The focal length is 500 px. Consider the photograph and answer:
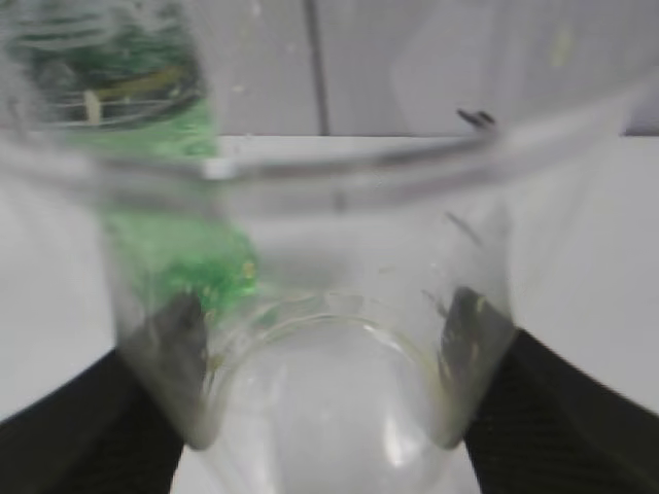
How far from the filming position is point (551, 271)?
237mm

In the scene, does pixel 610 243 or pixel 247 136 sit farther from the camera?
pixel 247 136

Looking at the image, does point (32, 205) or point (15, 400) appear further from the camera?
point (32, 205)

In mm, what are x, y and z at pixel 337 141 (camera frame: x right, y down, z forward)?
(4, -59, 341)

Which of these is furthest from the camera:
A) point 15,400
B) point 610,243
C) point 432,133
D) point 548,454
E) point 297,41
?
point 432,133

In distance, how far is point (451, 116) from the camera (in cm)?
34.2

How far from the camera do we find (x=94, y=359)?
20.2cm

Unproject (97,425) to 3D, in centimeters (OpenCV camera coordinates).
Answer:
(-3.1, 2.6, 6.8)

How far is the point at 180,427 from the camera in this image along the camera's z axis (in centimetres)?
10.3

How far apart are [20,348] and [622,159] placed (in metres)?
0.335

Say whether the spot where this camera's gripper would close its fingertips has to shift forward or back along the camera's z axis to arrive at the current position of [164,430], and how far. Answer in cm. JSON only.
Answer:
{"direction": "back", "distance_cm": 3.0}

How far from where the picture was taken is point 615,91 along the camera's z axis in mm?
331

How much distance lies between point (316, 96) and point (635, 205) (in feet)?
0.647

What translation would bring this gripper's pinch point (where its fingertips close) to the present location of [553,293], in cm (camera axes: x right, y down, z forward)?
(10.0, 0.4, 10.5)

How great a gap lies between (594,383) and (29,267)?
9.81 inches

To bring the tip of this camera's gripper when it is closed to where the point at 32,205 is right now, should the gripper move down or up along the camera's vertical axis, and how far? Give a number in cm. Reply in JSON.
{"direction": "up", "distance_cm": 3.8}

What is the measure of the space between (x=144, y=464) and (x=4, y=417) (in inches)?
5.50

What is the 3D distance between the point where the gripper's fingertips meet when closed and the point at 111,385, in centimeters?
5.4

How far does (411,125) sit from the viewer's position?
1.130ft

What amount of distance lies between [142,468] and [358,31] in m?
0.282

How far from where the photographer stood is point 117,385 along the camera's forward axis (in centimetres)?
7.8

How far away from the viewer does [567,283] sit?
0.231 metres

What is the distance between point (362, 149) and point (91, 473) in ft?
0.946

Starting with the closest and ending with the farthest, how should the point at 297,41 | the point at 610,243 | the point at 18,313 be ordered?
the point at 18,313 → the point at 610,243 → the point at 297,41

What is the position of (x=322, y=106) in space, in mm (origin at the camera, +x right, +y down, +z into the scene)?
(-6, -81, 335)

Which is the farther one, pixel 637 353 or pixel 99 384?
pixel 637 353

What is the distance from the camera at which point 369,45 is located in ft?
1.030
